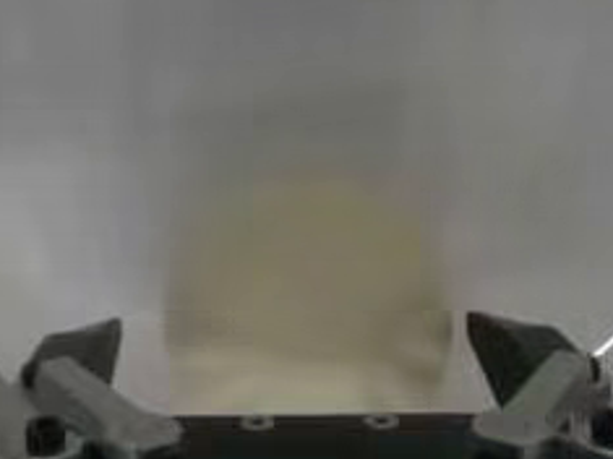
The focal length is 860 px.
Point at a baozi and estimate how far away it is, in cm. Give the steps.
Position in the image: (306, 272)
Opposite edges: (168, 296), (447, 296)
Size in the image = 447 - 168 = 279 px
Physical size ≈ 8.1 cm
Distance = focal length · physical size / size in the image = 860 · 8.1 / 279 = 25.0 cm
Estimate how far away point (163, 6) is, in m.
0.23
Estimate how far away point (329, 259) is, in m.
0.25
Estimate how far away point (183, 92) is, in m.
0.24
